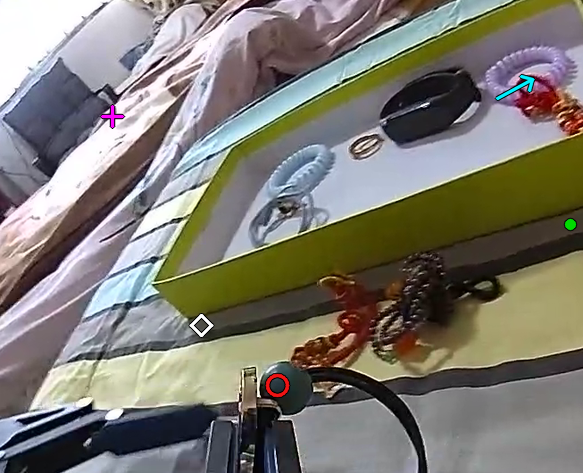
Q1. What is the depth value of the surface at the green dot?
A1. 7.8 in

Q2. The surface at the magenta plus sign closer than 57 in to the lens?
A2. no

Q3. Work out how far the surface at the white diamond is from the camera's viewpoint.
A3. 13.1 in

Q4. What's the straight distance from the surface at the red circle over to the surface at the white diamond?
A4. 8.5 in

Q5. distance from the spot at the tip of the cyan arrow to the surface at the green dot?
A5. 3.5 in

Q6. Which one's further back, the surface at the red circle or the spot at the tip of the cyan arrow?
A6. the spot at the tip of the cyan arrow

